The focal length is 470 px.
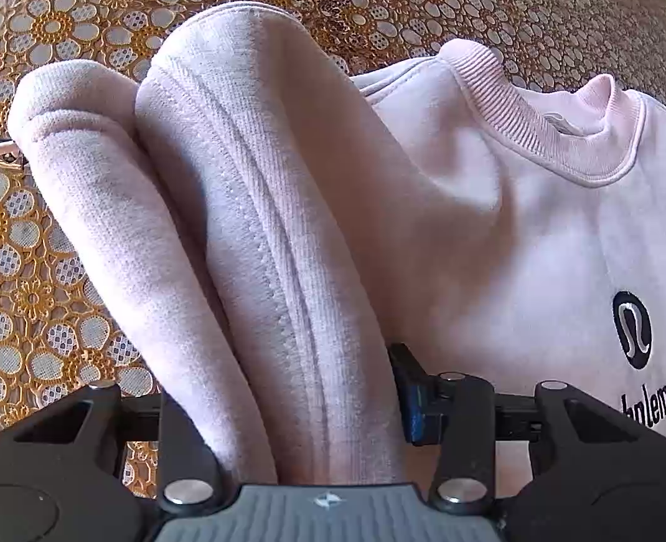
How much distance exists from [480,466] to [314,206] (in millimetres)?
61

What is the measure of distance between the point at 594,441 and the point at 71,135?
0.120m

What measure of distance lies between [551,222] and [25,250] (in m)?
0.215

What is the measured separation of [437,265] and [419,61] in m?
0.093

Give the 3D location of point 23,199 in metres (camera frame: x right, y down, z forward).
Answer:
(-0.114, -0.025, 0.144)

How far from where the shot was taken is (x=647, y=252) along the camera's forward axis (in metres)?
0.209

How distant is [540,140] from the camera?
0.200m

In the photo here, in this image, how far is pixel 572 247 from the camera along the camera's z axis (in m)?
0.191

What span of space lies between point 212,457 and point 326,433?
0.107 feet

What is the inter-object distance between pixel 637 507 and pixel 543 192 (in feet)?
0.555

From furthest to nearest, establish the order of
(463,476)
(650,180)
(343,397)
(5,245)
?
(650,180)
(5,245)
(343,397)
(463,476)

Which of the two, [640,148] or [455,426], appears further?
[640,148]

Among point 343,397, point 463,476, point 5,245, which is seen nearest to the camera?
point 463,476

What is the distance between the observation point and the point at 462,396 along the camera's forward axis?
91 mm

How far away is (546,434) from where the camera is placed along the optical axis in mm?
75

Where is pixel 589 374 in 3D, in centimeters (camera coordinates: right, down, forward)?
(10.5, 4.4, 16.9)

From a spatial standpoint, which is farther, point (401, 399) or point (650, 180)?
point (650, 180)

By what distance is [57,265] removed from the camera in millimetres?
146

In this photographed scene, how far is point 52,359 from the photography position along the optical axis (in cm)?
14.0

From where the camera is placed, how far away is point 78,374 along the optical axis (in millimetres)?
143

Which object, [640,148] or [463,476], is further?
[640,148]

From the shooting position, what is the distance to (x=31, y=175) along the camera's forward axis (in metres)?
0.146

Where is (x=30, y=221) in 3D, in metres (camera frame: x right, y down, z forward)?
(-0.110, -0.017, 0.144)
